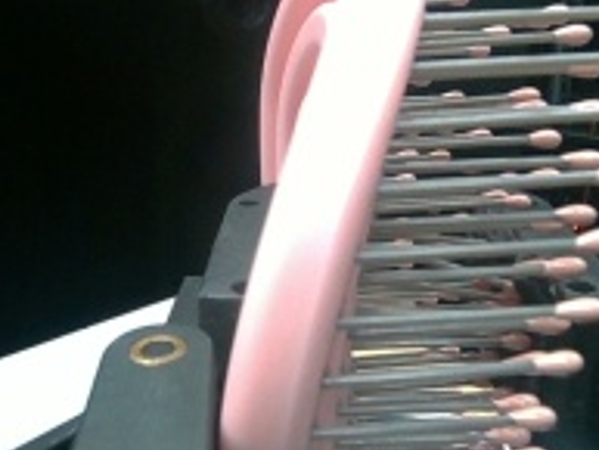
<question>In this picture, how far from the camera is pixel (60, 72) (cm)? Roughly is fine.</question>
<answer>122 centimetres</answer>
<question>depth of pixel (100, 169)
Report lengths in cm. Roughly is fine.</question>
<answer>132 centimetres</answer>
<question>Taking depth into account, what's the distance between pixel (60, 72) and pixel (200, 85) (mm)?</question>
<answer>306 millimetres</answer>
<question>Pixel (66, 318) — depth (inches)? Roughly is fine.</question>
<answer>53 inches</answer>
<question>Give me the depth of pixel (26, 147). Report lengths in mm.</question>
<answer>1210 millimetres</answer>
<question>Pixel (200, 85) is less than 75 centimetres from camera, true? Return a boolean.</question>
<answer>false</answer>
